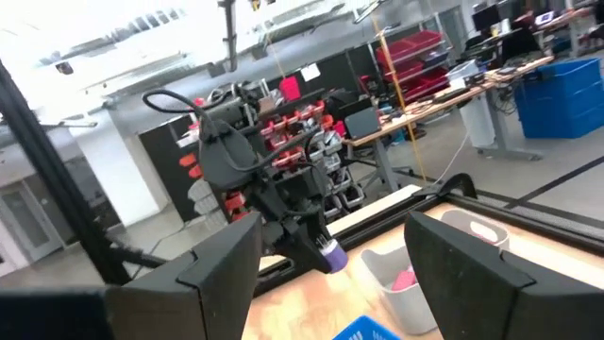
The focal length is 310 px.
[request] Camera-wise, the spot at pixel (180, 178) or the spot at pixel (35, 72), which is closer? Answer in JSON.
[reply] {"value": "spot at pixel (35, 72)"}
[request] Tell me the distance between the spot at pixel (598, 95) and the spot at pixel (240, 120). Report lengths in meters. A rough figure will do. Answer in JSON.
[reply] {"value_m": 3.5}
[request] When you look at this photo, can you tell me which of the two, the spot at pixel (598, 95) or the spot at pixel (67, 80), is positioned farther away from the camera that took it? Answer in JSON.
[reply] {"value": "spot at pixel (67, 80)"}
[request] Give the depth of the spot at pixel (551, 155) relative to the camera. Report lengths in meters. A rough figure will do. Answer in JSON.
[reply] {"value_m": 2.5}
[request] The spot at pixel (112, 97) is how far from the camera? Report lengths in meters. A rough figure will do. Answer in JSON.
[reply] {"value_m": 4.9}
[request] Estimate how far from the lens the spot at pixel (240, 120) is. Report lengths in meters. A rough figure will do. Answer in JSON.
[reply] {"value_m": 0.4}
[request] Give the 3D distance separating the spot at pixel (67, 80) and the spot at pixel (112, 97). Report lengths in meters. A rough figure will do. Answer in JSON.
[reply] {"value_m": 1.0}
